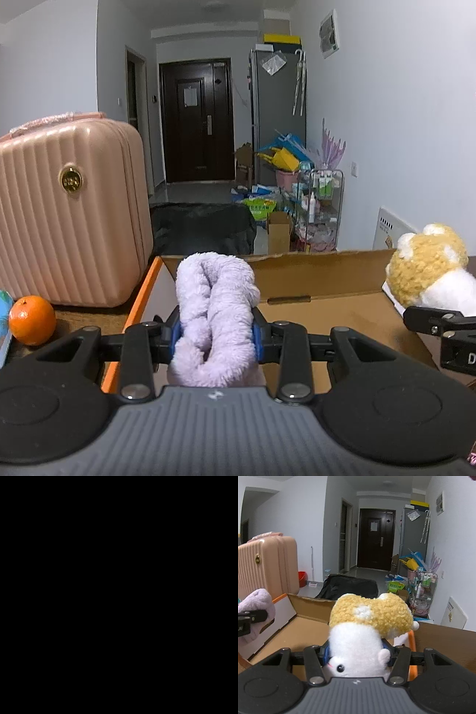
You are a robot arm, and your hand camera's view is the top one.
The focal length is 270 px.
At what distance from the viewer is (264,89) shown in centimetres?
246.7

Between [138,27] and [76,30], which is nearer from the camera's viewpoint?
[76,30]

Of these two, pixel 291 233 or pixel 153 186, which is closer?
pixel 291 233

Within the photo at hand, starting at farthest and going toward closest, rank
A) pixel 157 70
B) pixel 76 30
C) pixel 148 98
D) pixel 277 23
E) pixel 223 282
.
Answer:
pixel 157 70, pixel 148 98, pixel 277 23, pixel 76 30, pixel 223 282

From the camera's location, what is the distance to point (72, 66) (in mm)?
1838

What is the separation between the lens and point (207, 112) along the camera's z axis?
4.108 meters

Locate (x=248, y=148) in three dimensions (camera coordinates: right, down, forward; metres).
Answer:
(0.158, -1.295, 3.827)

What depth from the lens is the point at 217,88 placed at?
3953 millimetres

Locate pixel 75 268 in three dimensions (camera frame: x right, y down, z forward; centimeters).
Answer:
(-19.1, 3.5, 28.0)

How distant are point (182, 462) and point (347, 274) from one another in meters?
0.339

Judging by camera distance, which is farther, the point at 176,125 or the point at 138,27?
the point at 176,125

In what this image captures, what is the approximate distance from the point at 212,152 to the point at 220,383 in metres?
4.559

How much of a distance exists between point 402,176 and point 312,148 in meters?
1.512

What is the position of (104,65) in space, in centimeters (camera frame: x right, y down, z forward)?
(-125.1, -169.4, 203.4)

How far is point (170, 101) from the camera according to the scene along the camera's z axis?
4.000 metres

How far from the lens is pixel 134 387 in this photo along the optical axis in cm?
5.9

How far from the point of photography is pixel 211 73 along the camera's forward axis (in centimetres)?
383.6

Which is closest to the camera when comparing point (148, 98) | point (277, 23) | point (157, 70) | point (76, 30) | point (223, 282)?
point (223, 282)

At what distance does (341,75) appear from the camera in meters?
1.546

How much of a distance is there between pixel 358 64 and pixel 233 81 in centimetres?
309.0

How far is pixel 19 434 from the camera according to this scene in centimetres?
3.0

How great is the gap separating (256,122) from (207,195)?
5.047 ft

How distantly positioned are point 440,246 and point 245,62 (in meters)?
4.562
